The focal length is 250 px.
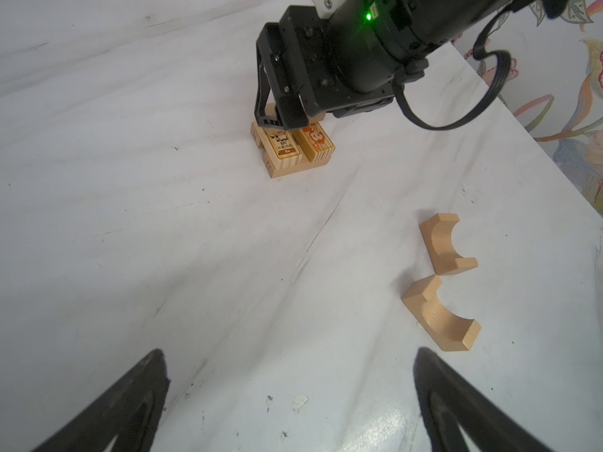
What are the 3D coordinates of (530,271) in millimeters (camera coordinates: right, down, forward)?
(294, 54, 341)

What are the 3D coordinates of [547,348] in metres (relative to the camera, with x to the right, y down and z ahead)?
(0.275, 0.128, 0.299)

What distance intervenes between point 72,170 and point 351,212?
0.270 metres

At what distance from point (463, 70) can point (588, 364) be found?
1.637 feet

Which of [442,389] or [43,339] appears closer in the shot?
[442,389]

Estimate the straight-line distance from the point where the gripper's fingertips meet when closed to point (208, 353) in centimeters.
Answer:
12.6

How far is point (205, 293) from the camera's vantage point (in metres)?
0.210

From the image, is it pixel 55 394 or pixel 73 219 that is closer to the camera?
pixel 55 394

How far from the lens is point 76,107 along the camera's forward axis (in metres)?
0.239

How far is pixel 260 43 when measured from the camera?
0.179 metres

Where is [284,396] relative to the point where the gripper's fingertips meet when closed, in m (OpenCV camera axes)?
(-0.009, 0.075, 0.104)

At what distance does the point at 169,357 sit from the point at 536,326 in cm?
38.8

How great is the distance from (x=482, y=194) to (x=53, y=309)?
492 mm

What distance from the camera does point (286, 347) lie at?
0.700 feet

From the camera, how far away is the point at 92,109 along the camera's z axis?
0.799ft

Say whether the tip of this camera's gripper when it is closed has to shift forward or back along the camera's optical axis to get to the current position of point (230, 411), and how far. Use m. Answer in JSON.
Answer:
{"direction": "forward", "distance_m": 0.089}

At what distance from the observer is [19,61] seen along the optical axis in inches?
9.42

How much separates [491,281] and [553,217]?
0.202m

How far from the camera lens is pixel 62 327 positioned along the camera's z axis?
0.565 feet

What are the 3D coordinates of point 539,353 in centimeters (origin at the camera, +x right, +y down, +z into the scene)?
(26.0, 13.1, 29.2)

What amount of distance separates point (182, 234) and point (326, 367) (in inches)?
6.46

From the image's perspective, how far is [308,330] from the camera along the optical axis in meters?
0.224

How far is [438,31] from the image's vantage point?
133mm

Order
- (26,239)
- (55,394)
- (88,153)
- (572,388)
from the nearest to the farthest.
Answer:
1. (55,394)
2. (26,239)
3. (88,153)
4. (572,388)

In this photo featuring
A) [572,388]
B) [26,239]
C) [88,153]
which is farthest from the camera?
[572,388]

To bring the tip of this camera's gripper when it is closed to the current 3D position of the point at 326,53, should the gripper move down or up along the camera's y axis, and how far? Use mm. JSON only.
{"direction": "up", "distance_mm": 162}

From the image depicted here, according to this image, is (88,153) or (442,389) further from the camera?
(88,153)
